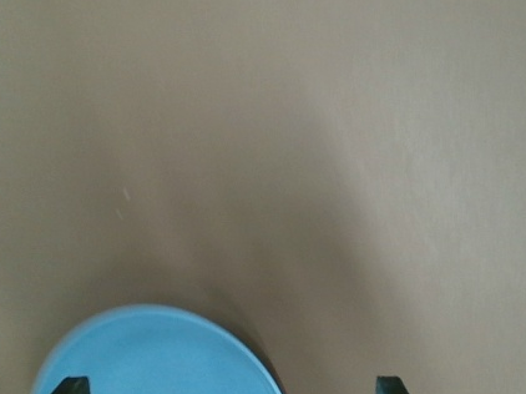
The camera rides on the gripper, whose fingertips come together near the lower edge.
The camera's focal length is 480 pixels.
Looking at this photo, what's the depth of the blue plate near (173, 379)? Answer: Approximately 35.3 cm.
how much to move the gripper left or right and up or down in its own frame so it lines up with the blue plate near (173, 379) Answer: Left: 5.6 cm, then down: 8.3 cm.
